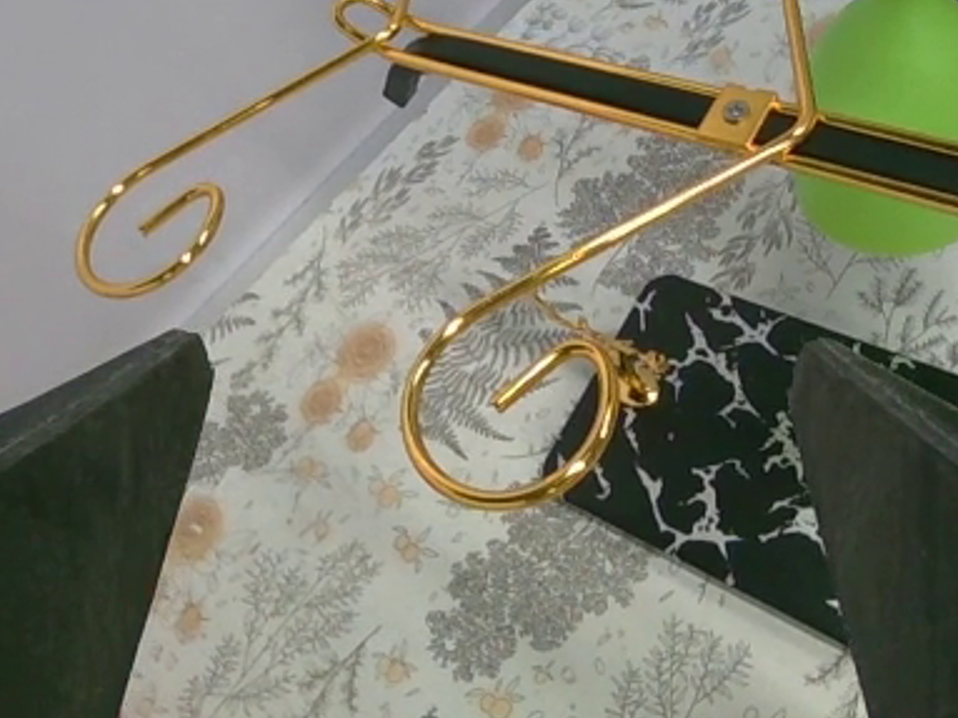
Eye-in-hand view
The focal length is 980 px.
How far apart sideways are the gripper tips and the rack at column 581, row 78, and in what direction? -> Estimate: 0.026 meters to the right.
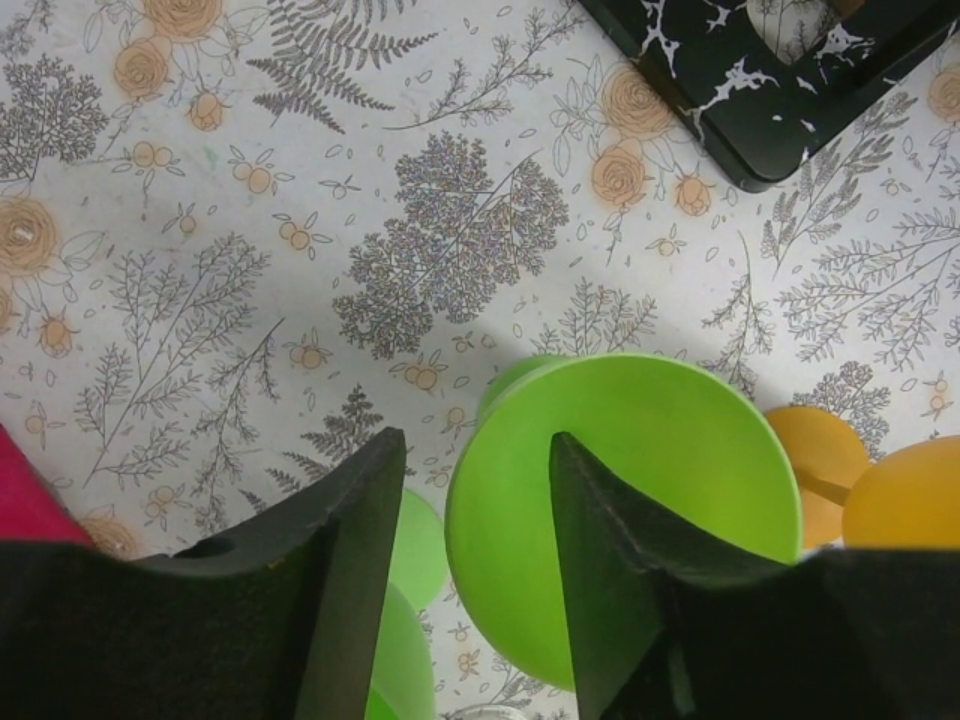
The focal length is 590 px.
How far apart sideways are the gripper tips and the larger-looking green goblet at column 677, row 482, and in what direction? -> Estimate: 0.053 meters to the right.
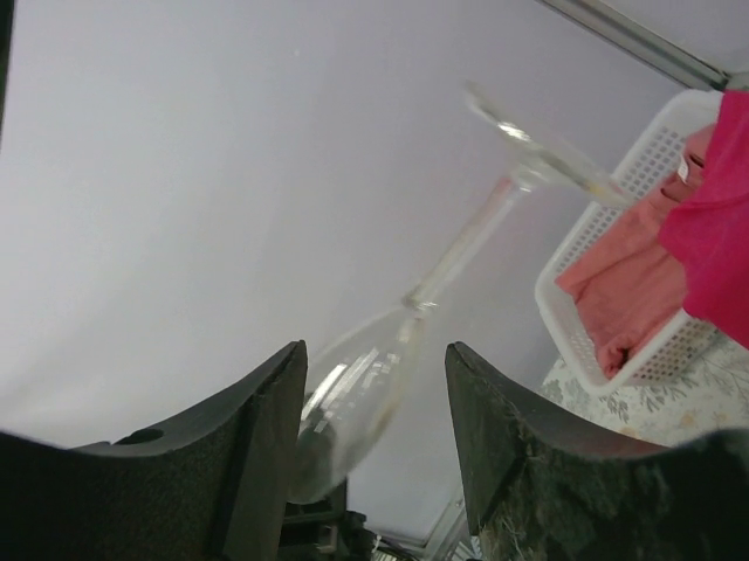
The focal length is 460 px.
How far apart sideways are the gripper tips and the bowl at column 357, row 392, and in what direction? -> Estimate: 0.009 meters to the left.
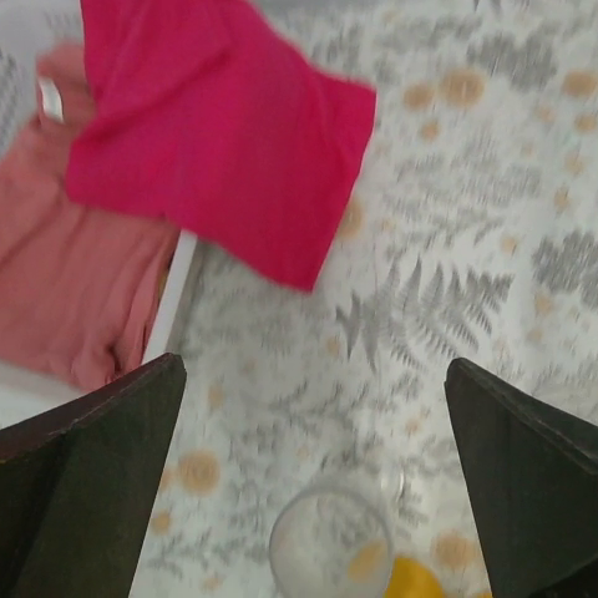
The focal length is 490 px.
How far apart sideways are the gripper tips and the rack at column 175, row 299, and in what direction? -> Estimate: 0.102 meters to the left.
